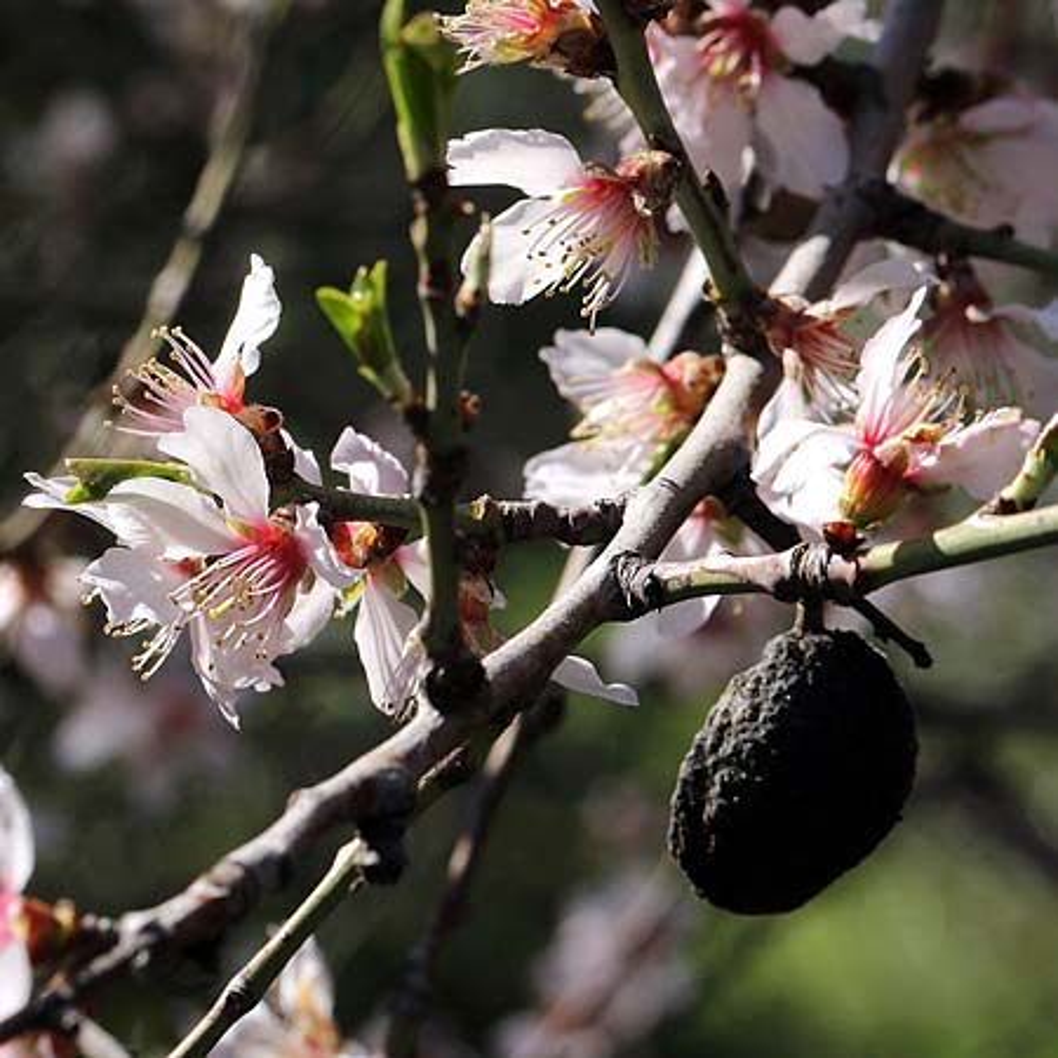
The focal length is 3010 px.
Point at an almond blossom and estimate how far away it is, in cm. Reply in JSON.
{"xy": [210, 560], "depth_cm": 37.8}
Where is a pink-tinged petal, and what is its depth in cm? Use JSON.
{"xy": [887, 360], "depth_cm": 37.7}
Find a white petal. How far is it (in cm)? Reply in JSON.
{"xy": [513, 161], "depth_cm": 39.4}
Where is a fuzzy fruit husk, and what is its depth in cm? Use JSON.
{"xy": [793, 774], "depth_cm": 33.6}
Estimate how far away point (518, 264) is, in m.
0.405
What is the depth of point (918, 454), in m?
0.373
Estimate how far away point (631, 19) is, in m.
0.363
